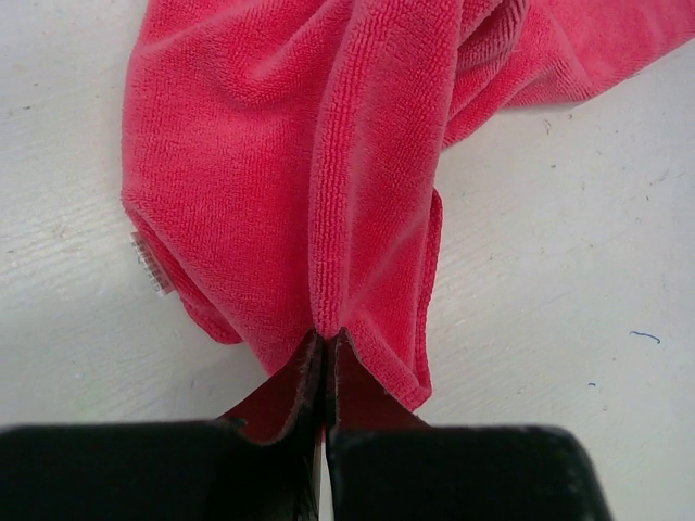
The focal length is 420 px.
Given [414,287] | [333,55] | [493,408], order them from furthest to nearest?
1. [493,408]
2. [414,287]
3. [333,55]

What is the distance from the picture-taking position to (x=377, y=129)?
5.24 inches

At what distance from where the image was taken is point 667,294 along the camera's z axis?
9.53 inches

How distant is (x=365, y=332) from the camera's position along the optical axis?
0.159 metres

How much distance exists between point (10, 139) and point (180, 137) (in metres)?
0.060

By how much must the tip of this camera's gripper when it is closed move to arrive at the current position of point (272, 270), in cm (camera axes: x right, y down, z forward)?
(-2.2, -2.2, 0.5)

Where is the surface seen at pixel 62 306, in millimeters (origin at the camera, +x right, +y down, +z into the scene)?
(-108, 16, 155)

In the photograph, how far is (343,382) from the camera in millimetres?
94

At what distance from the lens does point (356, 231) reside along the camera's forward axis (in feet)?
0.473

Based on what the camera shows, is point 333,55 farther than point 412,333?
No

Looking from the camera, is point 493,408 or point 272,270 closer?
point 272,270

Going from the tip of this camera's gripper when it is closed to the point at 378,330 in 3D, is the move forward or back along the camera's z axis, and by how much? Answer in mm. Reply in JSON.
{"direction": "forward", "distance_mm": 20}

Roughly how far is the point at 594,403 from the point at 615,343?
0.115 ft

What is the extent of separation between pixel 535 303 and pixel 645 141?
111 mm

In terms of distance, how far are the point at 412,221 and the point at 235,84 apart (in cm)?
8.0

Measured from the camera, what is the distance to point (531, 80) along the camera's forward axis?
0.192m

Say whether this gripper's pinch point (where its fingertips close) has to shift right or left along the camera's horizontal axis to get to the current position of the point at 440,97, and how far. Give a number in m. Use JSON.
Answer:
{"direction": "right", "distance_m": 0.035}

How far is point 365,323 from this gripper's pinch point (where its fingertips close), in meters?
0.017

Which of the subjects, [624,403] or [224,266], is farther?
[624,403]

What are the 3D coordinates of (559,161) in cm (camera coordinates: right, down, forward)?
(10.5, -5.2, 21.4)

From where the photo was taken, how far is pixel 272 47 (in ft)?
0.499

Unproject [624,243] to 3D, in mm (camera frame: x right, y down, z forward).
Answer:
(149, -11, 230)

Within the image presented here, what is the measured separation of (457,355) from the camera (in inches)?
8.06

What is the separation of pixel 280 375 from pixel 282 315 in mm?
55

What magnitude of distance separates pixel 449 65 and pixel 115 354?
0.158 meters

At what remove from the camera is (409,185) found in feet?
0.476

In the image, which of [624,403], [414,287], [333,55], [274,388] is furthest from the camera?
[624,403]
